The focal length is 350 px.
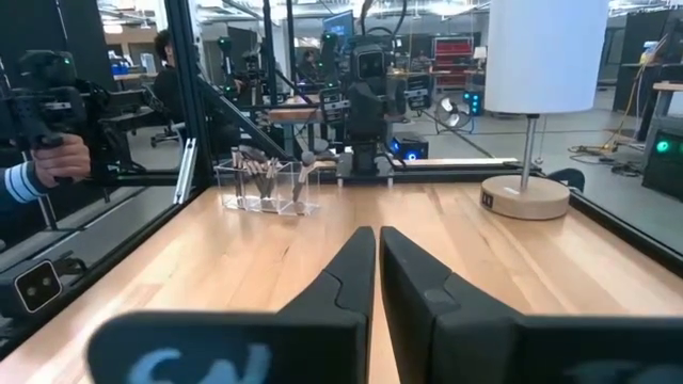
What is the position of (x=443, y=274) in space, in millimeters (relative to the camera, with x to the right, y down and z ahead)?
(22, 18, 75)

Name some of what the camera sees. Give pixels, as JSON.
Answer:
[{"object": "transparent container", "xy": [267, 184]}]

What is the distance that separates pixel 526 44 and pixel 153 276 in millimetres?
603

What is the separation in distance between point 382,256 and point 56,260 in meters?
0.458

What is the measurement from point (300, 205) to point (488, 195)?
0.329 m

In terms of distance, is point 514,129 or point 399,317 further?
point 514,129

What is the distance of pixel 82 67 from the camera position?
2.752 meters

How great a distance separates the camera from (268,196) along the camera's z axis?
63.4 centimetres

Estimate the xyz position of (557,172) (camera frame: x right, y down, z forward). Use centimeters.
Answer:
(42.9, -4.0, 67.6)

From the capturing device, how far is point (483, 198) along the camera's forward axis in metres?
0.615

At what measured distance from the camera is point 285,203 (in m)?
0.632

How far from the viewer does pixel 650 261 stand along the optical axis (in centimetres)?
43.5

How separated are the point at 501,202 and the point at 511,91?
179 mm

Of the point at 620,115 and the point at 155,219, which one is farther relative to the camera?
the point at 620,115

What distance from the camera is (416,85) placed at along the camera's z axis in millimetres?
576

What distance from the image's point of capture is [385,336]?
337 millimetres

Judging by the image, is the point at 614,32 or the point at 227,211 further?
the point at 614,32

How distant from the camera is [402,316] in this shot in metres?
0.080
